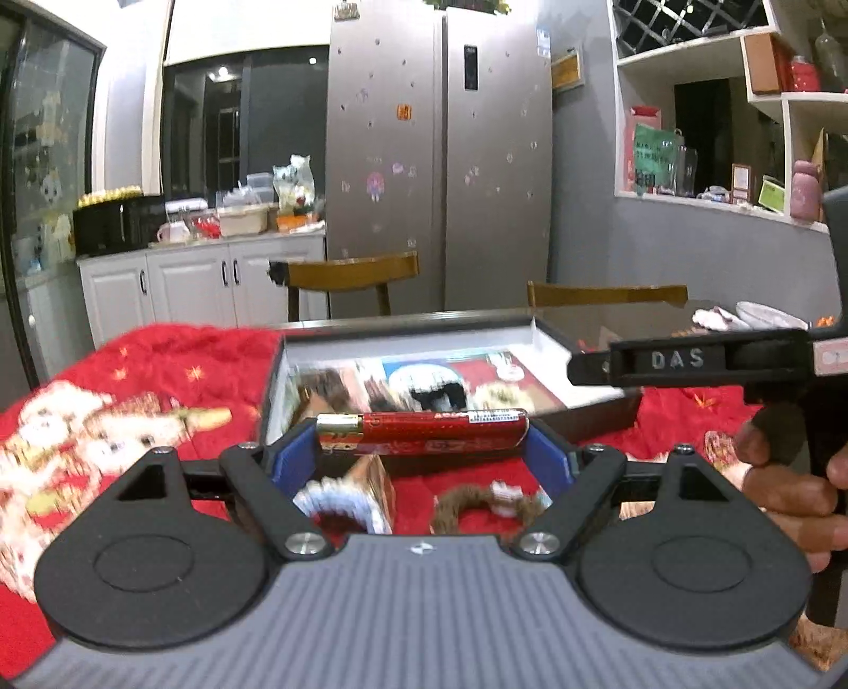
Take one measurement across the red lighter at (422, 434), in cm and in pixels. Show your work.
Actual size ≈ 1.6 cm
Edges: (422, 412), (423, 455)
Size in the image = √((423 − 422)² + (455 − 412)²) = 43 px
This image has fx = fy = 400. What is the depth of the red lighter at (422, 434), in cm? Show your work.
Depth = focal length × actual size / size in the image = 400 × 1.6 / 43 = 14.9 cm
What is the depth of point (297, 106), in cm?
190.3
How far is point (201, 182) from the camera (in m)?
1.968
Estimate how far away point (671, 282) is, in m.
1.083
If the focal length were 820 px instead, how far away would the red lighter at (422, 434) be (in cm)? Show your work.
Depth = focal length × actual size / size in the image = 820 × 1.6 / 43 = 30.5 cm
